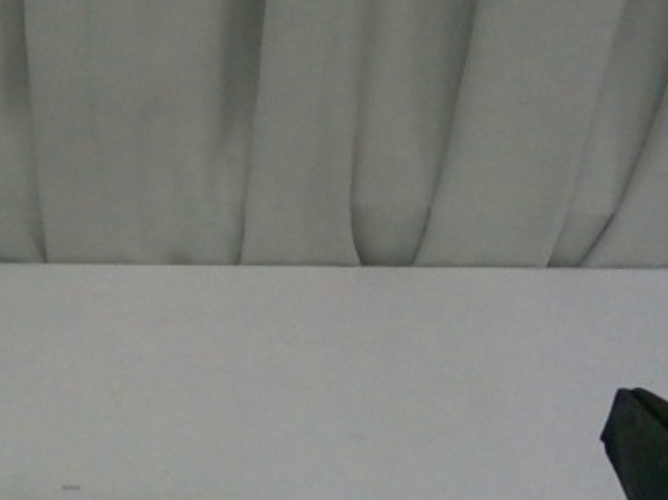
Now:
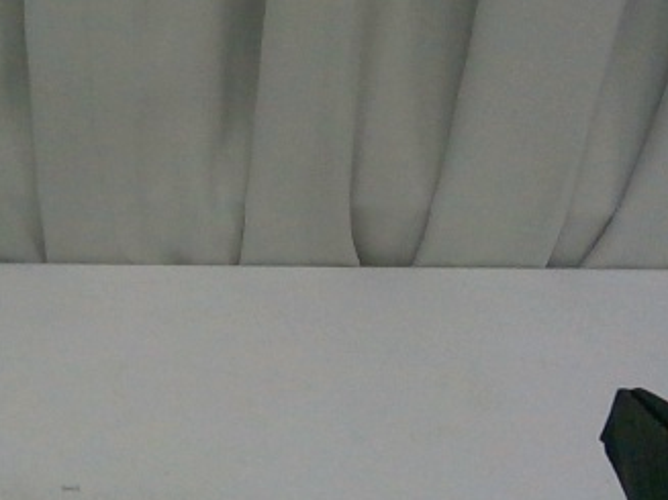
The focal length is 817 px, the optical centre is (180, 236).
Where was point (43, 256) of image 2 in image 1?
[44, 255]
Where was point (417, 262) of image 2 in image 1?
[418, 261]
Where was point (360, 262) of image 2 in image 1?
[361, 261]
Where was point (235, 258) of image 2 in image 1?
[236, 257]
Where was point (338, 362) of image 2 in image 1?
[338, 361]
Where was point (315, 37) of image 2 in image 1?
[315, 36]
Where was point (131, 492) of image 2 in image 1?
[131, 491]
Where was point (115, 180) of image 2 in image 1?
[115, 180]
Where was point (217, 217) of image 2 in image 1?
[217, 216]
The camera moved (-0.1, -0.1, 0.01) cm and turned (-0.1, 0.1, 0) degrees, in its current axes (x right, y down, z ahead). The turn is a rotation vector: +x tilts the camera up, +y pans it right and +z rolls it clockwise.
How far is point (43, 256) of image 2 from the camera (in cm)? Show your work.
In image 1: (44, 255)
Lens distortion: small
Without the rotation = (44, 255) rotated by (0.1, -0.1, 0) degrees = (43, 254)
Disparity in y = 254 − 256 = -2 px, too small to triangulate
Depth by eye ≈ 61.6 cm
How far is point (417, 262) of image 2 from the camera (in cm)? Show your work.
In image 1: (418, 261)
Lens distortion: small
Without the rotation = (418, 261) rotated by (0.1, -0.1, 0) degrees = (416, 260)
Disparity in y = 260 − 262 = -2 px, too small to triangulate
Depth by eye ≈ 60.0 cm
